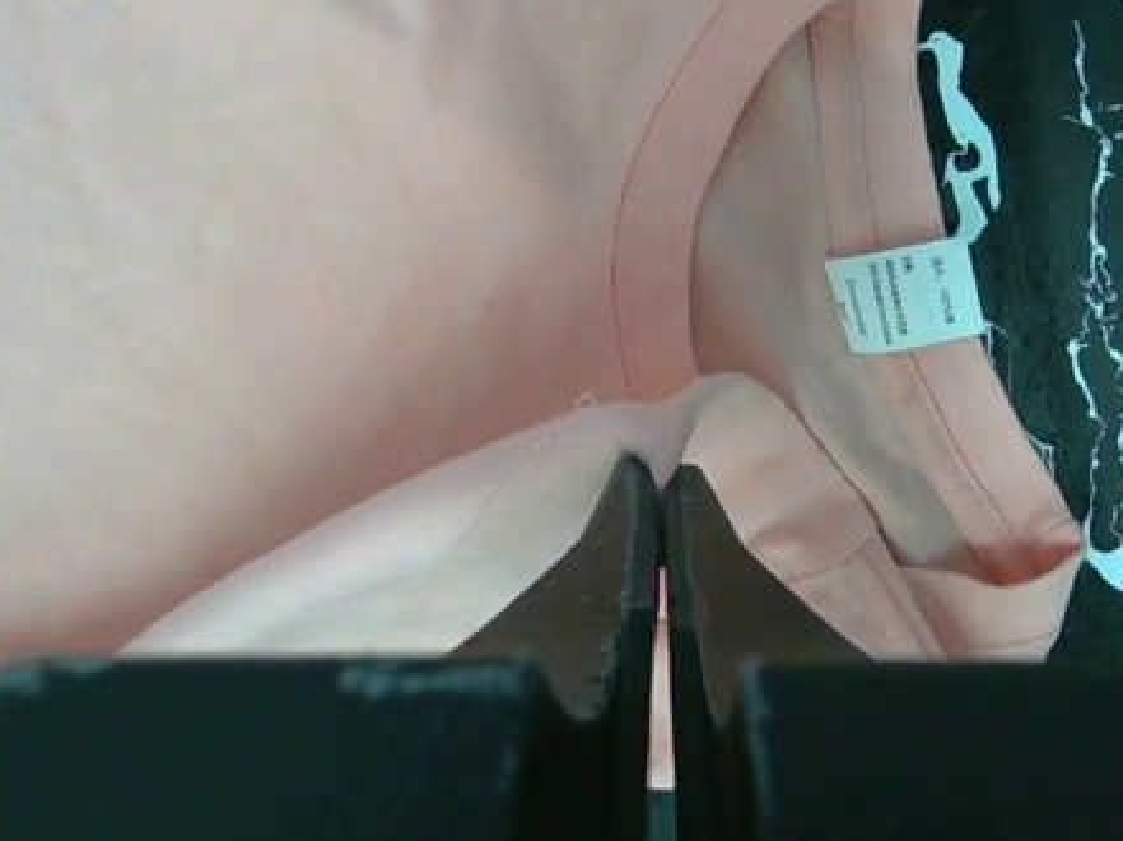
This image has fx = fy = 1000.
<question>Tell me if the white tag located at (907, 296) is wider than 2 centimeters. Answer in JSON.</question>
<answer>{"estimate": true}</answer>
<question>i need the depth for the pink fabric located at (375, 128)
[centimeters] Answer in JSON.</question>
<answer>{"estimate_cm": 25.8}</answer>
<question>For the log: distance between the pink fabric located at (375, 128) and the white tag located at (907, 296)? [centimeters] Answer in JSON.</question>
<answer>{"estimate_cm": 14.3}</answer>
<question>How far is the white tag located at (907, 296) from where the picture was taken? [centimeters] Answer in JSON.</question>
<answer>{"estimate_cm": 24.7}</answer>
